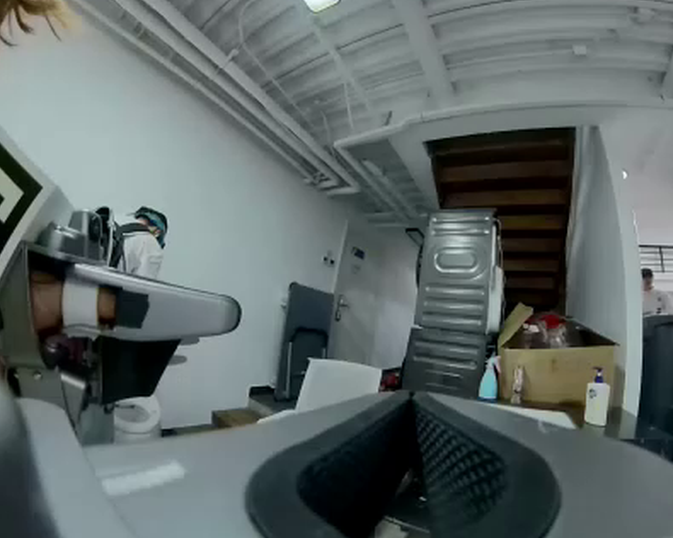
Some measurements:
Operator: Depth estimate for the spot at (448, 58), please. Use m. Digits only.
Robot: 1.3
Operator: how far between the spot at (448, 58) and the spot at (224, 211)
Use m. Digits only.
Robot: 2.1
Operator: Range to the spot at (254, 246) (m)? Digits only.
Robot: 2.4
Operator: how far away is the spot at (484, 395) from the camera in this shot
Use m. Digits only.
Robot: 1.0
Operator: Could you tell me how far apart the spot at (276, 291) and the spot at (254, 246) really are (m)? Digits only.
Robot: 0.5
